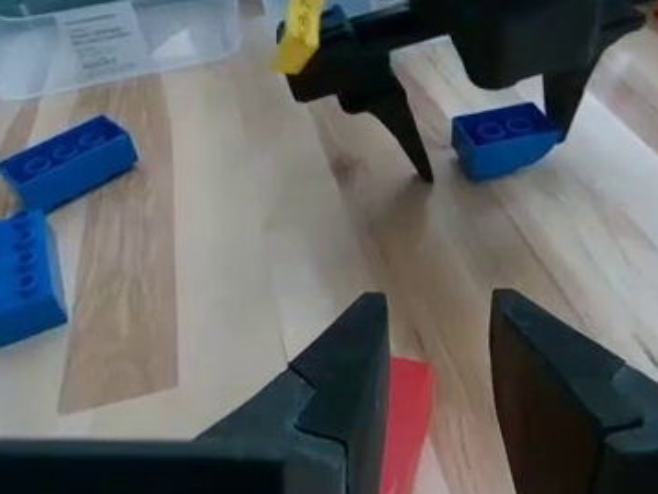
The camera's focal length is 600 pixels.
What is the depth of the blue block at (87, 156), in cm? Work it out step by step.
Actual size: about 6.2 cm
Opposite edges: (15, 190), (129, 137)
Size in pixels = sqrt((129 - 15)^2 + (190 - 137)^2) = 126 px
Depth = focal length * actual size / size in pixels = 600 * 6.2 / 126 = 29.5 cm
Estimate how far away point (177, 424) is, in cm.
22.3
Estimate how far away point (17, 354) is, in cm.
25.2
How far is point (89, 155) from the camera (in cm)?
32.1
